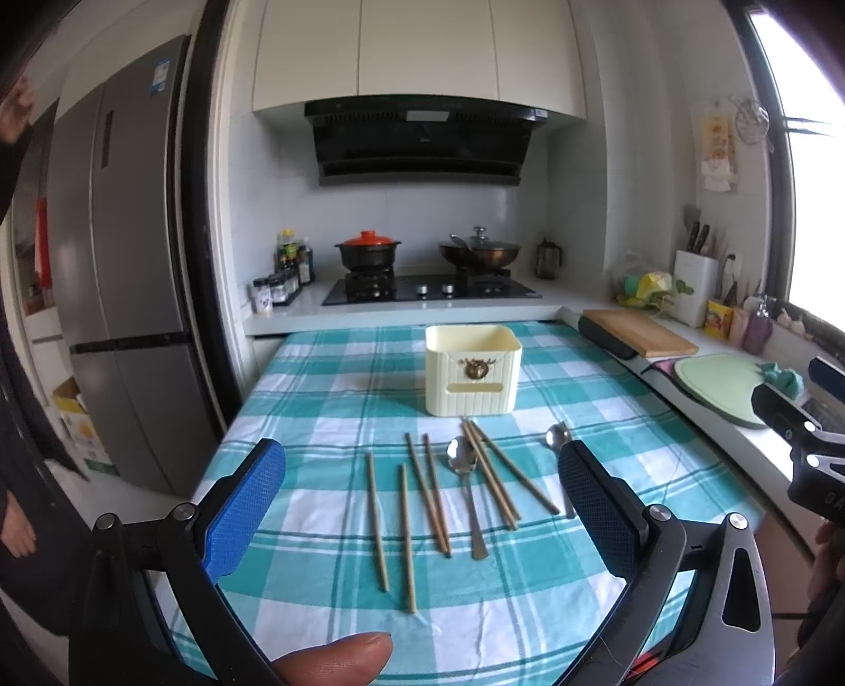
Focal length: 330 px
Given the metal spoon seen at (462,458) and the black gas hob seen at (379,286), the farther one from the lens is the black gas hob.
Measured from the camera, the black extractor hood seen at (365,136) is 1080 millimeters away.
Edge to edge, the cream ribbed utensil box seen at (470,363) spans 159 millimeters.
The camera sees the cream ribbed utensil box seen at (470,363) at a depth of 526 millimeters.
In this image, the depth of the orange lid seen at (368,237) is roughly 1143 millimeters.
